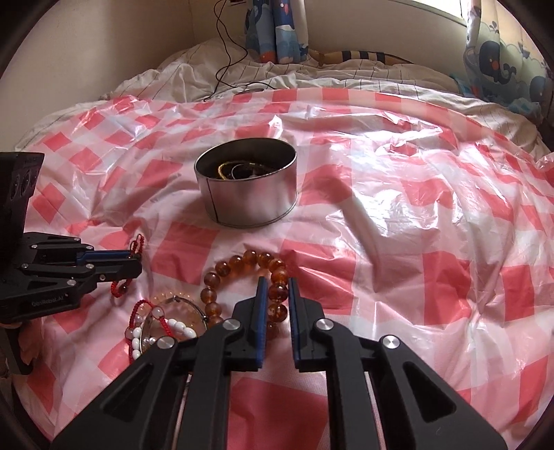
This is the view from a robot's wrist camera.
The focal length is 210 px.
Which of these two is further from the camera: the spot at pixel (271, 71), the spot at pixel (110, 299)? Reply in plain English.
Ranking the spot at pixel (271, 71) and the spot at pixel (110, 299) by depth, the farther comes out as the spot at pixel (271, 71).

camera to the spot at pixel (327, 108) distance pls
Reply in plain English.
In this image, the depth of the spot at pixel (327, 108) is roughly 13.4 inches.

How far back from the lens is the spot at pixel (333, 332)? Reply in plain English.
Looking through the camera, the spot at pixel (333, 332) is about 2.9 inches away.

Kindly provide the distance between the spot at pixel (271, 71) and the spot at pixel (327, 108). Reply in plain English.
Straight-line distance, the spot at pixel (271, 71) to the spot at pixel (327, 108): 17.6 inches.

